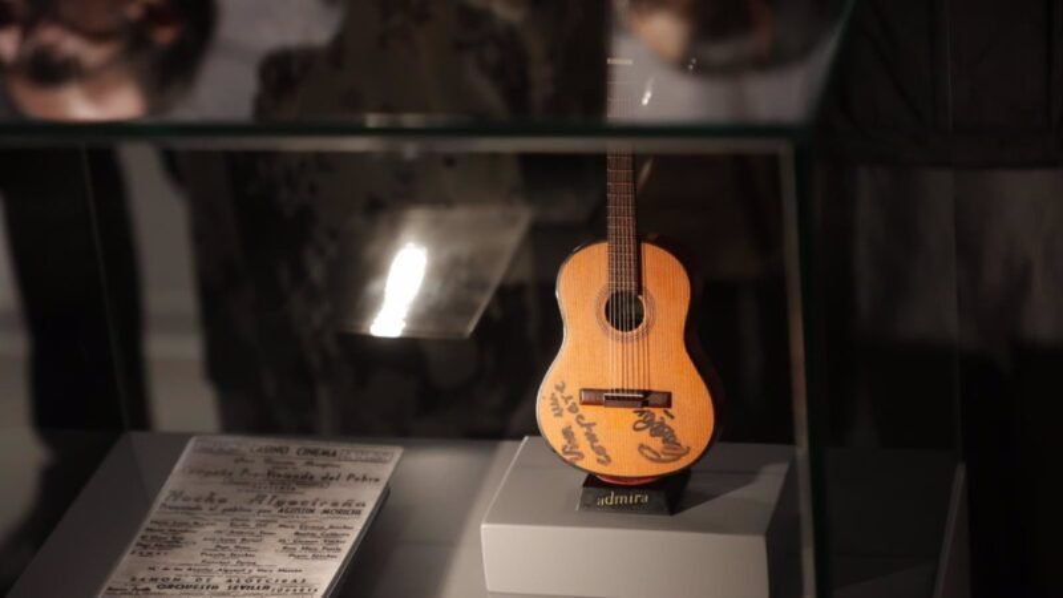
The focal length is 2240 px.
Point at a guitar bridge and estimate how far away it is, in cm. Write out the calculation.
Position in the image: (625, 398)
Opposite edges: (579, 396), (671, 399)
Size in the image = sqrt((671 - 579)^2 + (399 - 396)^2) = 92 px
Actual size: about 5.4 cm
Distance = focal length * actual size / size in the image = 2240 * 5.4 / 92 = 131.5 cm
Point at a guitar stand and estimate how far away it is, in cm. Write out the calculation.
Position in the image: (634, 495)
Opposite edges: (579, 498), (682, 492)
Size in the image = sqrt((682 - 579)^2 + (498 - 492)^2) = 103 px
Actual size: about 6.2 cm
Distance = focal length * actual size / size in the image = 2240 * 6.2 / 103 = 134.8 cm
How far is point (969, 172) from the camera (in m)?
1.507
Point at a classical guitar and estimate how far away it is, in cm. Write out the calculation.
Position in the image: (625, 346)
Opposite edges: (613, 59), (629, 481)
Size in the image = sqrt((629 - 613)^2 + (481 - 59)^2) = 422 px
Actual size: about 25.1 cm
Distance = focal length * actual size / size in the image = 2240 * 25.1 / 422 = 133.2 cm
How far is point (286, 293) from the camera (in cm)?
166.0
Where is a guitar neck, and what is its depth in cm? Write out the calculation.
Position in the image: (619, 189)
Opposite edges: (617, 59), (622, 290)
Size in the image = sqrt((622 - 617)^2 + (290 - 59)^2) = 231 px
Actual size: about 13.5 cm
Distance = focal length * actual size / size in the image = 2240 * 13.5 / 231 = 130.9 cm
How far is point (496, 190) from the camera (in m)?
1.570
